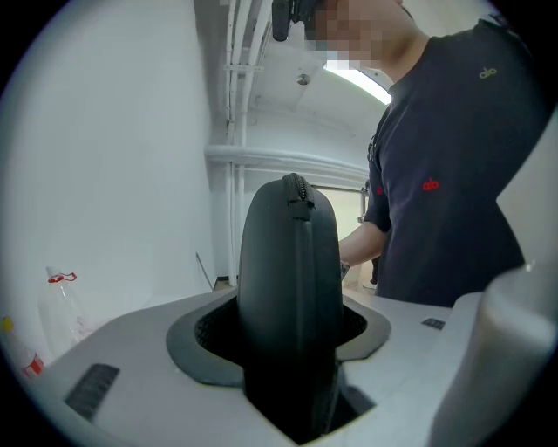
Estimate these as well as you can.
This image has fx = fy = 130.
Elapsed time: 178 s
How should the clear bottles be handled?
Gently, without squeezing them hard.
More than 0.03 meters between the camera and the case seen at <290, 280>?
yes
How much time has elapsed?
178 seconds
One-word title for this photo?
Case
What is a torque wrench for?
It tightens bolts or nuts to a specific, controlled torque.
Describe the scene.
A dark zippered case stands upright between the pale parts of a gripper, seen through a wide-angle lens. A person in a dark shirt with small logos stands on the right, in a white room with pipes along the wall and ceiling. Clear plastic bottles are visible at the lower left.
